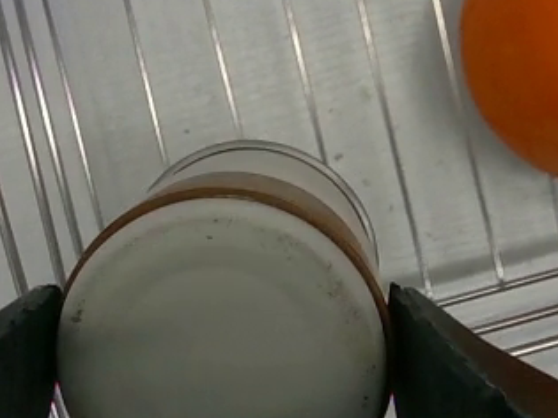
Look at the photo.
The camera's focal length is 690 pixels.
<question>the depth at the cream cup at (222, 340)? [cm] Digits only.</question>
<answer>12.6</answer>
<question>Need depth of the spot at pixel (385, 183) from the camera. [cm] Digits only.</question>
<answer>29.8</answer>
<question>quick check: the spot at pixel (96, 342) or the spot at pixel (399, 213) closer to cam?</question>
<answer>spot at pixel (96, 342)</answer>
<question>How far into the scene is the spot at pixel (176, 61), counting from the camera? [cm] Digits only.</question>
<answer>28.8</answer>
